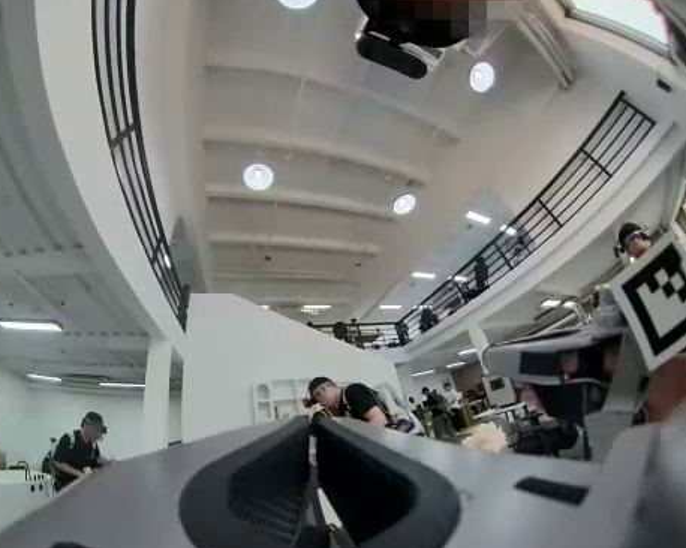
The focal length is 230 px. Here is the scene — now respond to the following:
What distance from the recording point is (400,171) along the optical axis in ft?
19.143

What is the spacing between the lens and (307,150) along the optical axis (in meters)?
4.843

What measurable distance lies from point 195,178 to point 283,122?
219.7 centimetres

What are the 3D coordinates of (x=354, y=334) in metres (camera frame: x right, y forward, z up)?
(0.382, 7.059, -1.925)

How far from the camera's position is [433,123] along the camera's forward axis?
4.865m

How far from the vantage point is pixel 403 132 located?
5.142 meters

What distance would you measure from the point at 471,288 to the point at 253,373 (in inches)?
229.91

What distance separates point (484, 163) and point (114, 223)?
272.16 inches

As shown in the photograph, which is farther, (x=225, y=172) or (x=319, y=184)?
(x=319, y=184)

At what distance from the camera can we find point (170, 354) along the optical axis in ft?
7.728

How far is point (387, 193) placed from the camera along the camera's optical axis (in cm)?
666.7

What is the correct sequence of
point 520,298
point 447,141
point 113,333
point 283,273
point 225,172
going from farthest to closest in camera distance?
point 283,273, point 447,141, point 225,172, point 520,298, point 113,333

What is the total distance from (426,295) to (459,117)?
7.387 metres

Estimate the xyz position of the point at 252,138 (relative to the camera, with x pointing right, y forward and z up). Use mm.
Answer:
(-1806, 4245, 2914)

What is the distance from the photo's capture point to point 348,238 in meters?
7.777

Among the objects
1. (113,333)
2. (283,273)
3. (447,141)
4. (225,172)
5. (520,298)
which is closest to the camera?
(113,333)

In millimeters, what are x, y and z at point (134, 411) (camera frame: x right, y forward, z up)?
(-5186, 3591, -3342)

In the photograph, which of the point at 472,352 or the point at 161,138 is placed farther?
the point at 472,352

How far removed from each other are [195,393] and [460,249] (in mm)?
8930

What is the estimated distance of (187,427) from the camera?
8.068ft

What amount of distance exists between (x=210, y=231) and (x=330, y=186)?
3664 millimetres

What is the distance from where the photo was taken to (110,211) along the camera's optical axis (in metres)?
1.169

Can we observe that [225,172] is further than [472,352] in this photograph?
No
